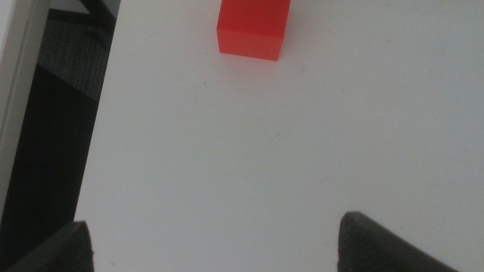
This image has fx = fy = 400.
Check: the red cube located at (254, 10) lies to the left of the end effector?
nope
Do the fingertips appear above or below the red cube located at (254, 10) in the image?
below
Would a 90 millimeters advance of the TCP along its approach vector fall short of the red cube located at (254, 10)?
yep
